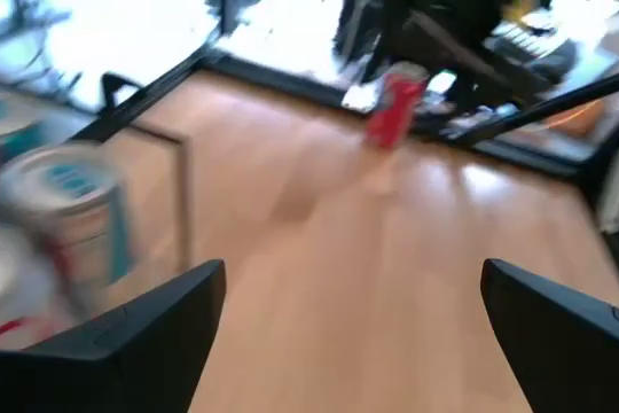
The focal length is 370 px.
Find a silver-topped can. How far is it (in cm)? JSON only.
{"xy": [56, 187], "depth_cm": 18.3}
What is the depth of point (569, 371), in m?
0.073
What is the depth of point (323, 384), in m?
0.315
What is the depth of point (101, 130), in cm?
48.1
